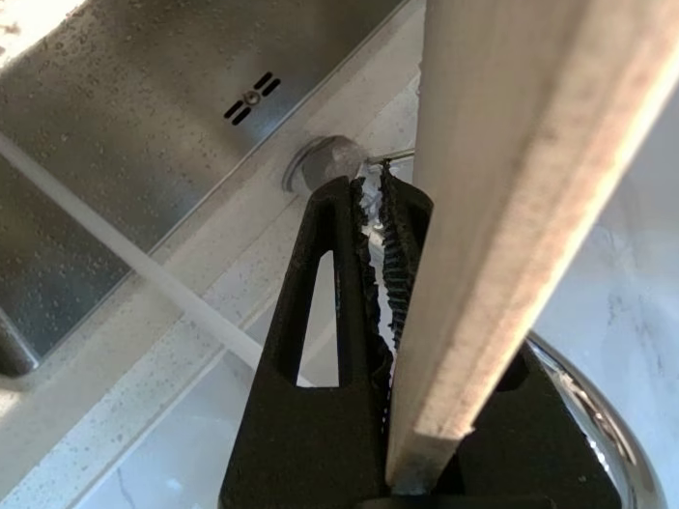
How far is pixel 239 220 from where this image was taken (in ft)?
1.452

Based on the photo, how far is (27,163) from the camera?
42.2 cm

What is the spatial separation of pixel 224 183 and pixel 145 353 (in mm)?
154

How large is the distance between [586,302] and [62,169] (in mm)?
407

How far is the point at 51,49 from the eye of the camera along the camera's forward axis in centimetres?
42.8

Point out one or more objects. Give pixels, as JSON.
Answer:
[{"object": "board", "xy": [544, 110]}]

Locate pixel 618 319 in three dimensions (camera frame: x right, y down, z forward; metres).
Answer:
(0.217, 0.050, 0.493)

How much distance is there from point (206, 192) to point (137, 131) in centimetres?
6.6

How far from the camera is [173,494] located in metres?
0.470

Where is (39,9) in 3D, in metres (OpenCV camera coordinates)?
(-0.214, -0.174, 0.420)

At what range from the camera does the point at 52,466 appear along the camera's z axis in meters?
0.462

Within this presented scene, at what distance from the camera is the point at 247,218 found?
1.476 feet

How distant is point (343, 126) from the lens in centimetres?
47.6

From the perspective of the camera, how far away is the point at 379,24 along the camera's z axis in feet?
1.391

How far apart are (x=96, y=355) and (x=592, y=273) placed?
0.381 m
